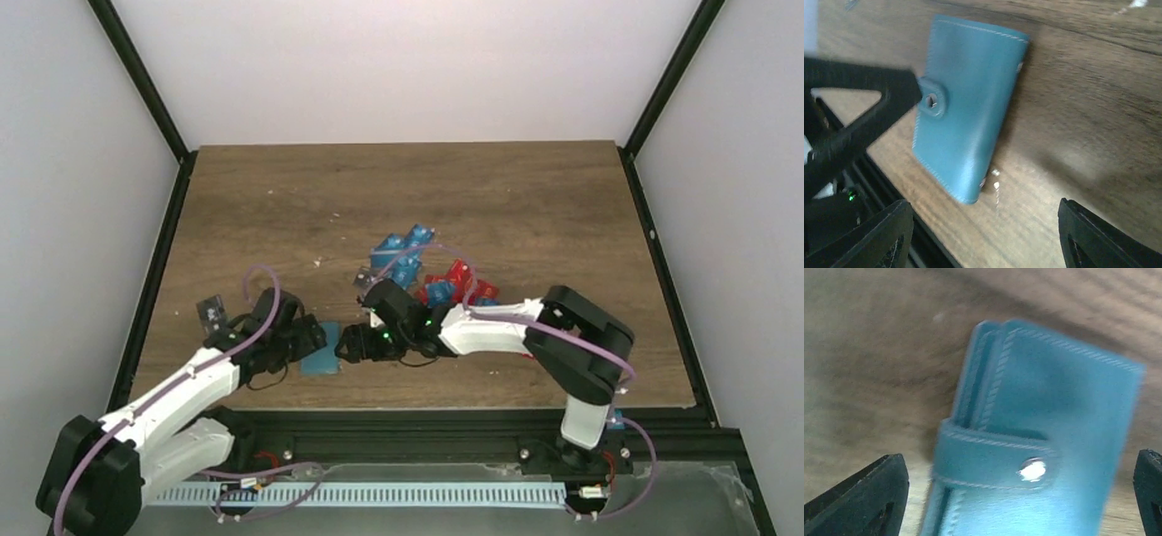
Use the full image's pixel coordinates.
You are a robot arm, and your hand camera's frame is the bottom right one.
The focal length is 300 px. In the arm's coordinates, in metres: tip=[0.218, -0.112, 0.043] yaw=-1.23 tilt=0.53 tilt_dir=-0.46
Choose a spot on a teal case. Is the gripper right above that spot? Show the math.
Teal case: at (1039, 406)
Spot straight below the gripper: (1006, 454)
Offset right in the image: about 0.015 m
Offset up in the image: about 0.017 m
Image right, in the arm's axes = (cos(yaw), sin(yaw)) = (cos(-1.23), sin(-1.23)) = (0.334, -0.942)
Image up, in the arm's axes = (-sin(yaw), cos(yaw)) = (0.942, 0.334)
Move = offset right * image right + offset up * image up = 0.015 * (0.334, -0.942) + 0.017 * (0.942, 0.334) = (0.021, -0.008) m
New position = tip + move = (0.218, -0.112) + (0.021, -0.008) = (0.239, -0.120) m
Length of the move = sqrt(0.021^2 + (-0.008)^2) = 0.022 m
Lined up (within 0.02 m)? 0.022 >= 0.02, so no
